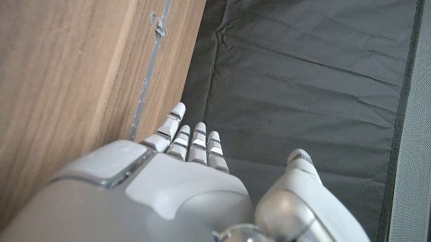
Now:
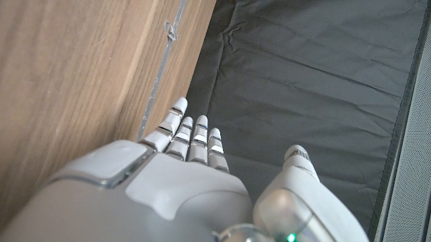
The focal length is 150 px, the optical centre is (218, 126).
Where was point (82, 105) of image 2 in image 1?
[42, 113]
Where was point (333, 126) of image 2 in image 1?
[335, 121]
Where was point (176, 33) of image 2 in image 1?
[165, 28]
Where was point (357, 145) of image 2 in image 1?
[361, 138]
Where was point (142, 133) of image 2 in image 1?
hidden
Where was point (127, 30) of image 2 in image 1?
[102, 18]
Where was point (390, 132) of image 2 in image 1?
[392, 122]
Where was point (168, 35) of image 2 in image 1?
[156, 30]
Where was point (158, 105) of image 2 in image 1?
[150, 110]
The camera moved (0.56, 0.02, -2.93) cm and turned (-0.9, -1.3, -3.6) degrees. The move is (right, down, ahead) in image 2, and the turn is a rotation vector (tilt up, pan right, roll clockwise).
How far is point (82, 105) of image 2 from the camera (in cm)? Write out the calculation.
Same point in image 1: (42, 113)
Lens distortion: small
Without the rotation = (42, 113) rotated by (0.9, 1.3, 3.6) degrees = (51, 100)
Disparity in x = 51 − 82 = -31 px
Pixels from centre = 51 − 218 = -167 px
Depth = (focal length × move right − pixels from centre × move ahead) / disparity = (150 × 0.56 − (-167) × (-2.93)) / (-31) = (84 − 489.31) / (-31) = -405.31 / (-31) = 13.1 cm
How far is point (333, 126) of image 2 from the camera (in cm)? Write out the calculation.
Same point in image 1: (335, 121)
Lens distortion: small
Without the rotation = (335, 121) rotated by (0.9, 1.3, 3.6) degrees = (341, 126)
Disparity in x = 341 − 333 = 8 px, too small to triangulate
Depth by eye ≈ 57.3 cm
